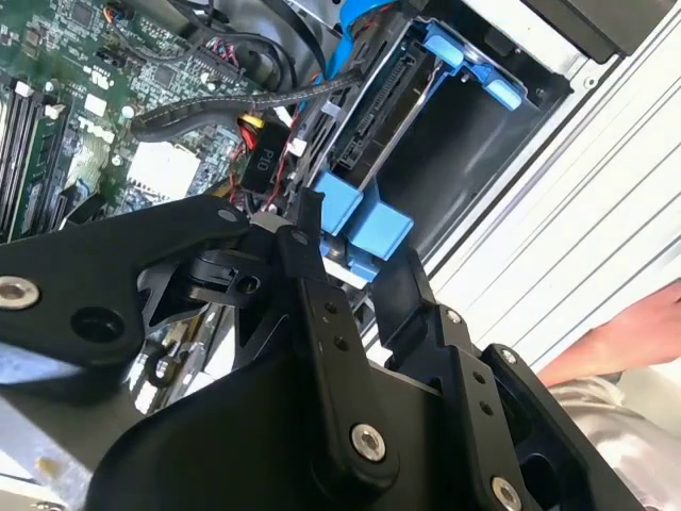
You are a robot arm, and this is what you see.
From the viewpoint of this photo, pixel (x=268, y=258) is five inches away.
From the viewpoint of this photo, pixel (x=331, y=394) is three inches away.
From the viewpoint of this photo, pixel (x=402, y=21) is six inches away.
